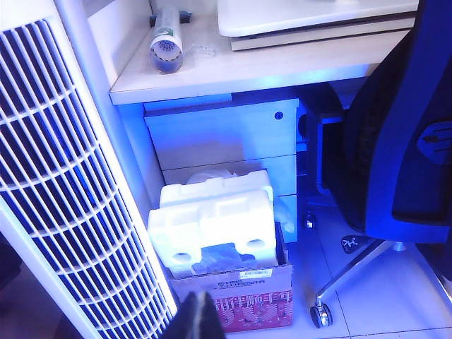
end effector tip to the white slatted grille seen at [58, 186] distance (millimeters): 306
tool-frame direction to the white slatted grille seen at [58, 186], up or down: down
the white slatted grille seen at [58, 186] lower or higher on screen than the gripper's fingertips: higher
